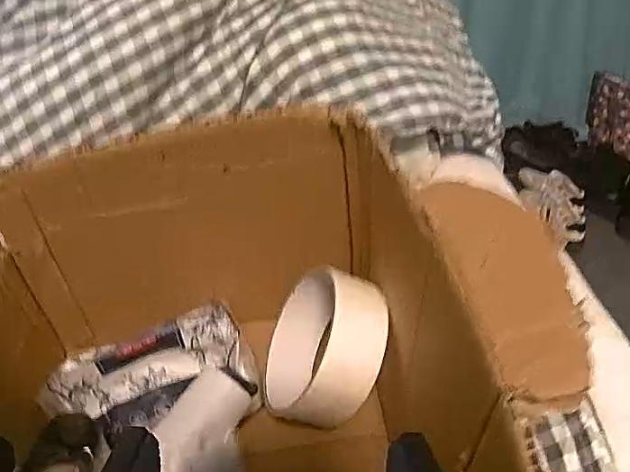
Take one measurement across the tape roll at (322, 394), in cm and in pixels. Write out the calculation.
Actual size: about 7.8 cm
Opposite edges: (305, 422), (349, 274)
Size in the image = sqrt((349 - 305)^2 + (422 - 274)^2) = 154 px
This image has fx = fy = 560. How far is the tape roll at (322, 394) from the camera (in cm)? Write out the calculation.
Depth = focal length * actual size / size in the image = 560 * 7.8 / 154 = 28.4 cm
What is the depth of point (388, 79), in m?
0.408
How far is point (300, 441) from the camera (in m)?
0.311
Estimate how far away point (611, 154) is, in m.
1.364
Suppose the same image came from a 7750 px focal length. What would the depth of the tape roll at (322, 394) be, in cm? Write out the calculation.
Depth = focal length * actual size / size in the image = 7750 * 7.8 / 154 = 392.5 cm
